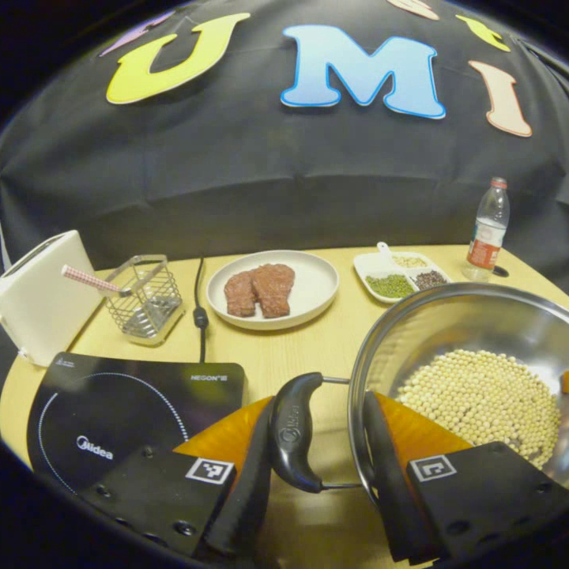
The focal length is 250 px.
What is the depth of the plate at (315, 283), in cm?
42.2
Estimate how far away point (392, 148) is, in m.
0.450
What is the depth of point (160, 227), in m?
0.487
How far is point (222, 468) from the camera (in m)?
0.062
